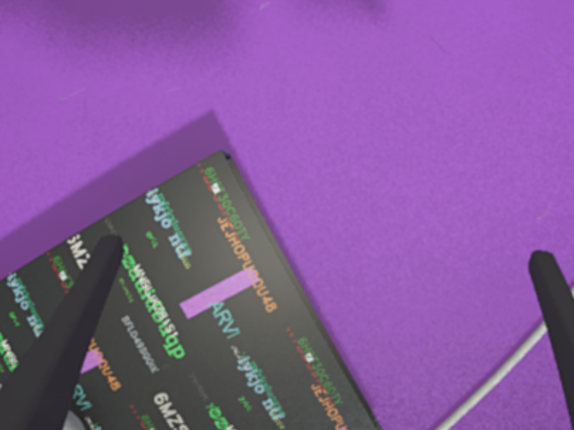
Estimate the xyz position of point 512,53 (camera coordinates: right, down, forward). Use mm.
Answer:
(86, -62, 196)

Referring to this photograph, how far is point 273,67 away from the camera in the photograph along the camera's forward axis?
0.20 meters

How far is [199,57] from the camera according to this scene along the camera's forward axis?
203 millimetres

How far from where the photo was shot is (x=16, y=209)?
21.0 centimetres

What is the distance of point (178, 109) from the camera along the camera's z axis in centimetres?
20.4

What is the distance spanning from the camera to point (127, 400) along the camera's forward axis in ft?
0.62

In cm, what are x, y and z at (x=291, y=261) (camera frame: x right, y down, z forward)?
(0.2, 1.7, 20.3)

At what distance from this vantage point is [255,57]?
0.20m

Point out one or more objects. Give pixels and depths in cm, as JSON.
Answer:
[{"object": "book", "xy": [165, 371], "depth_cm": 18.9}]

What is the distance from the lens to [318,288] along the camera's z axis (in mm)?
203

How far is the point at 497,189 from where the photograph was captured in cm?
19.8
